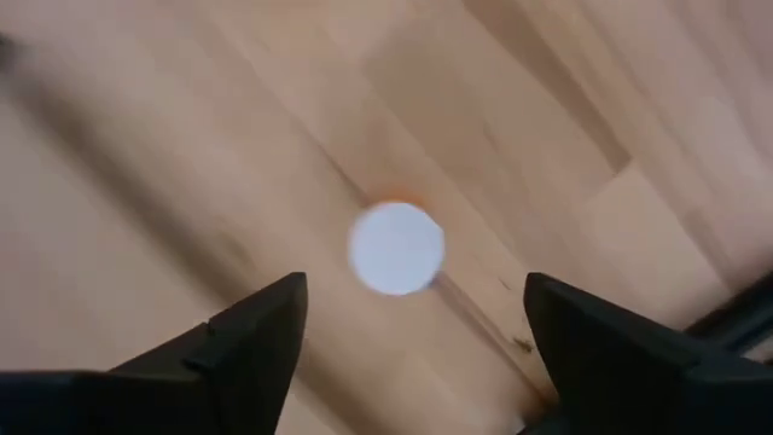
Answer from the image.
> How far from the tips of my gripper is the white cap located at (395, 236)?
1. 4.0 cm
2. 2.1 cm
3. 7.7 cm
3
